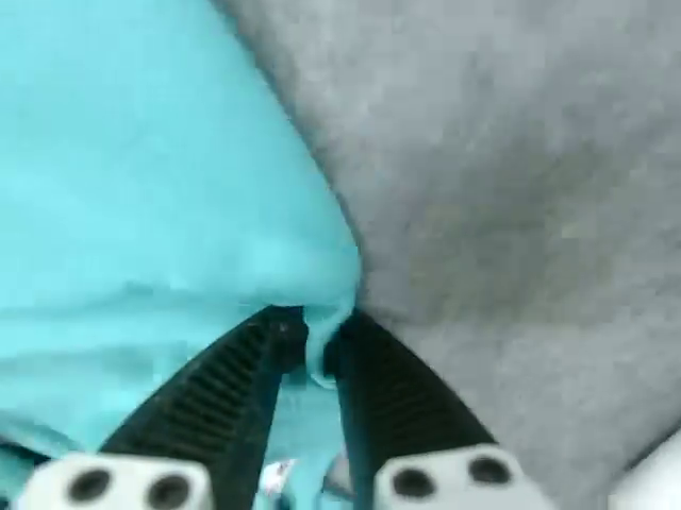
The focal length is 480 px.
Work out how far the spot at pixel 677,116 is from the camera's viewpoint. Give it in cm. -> approximately 7.9 centimeters
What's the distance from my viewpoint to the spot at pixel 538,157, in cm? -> approximately 8.7 centimeters
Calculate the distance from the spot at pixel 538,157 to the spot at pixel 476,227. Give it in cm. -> approximately 1.8 centimeters
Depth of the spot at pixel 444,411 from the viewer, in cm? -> approximately 9.3 centimeters
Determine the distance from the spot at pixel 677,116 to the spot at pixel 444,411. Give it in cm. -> approximately 6.5 centimeters
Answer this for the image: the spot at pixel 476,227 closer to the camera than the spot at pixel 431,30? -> nope
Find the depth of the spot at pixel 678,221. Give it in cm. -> approximately 9.2 centimeters
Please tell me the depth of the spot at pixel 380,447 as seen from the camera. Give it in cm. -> approximately 8.5 centimeters
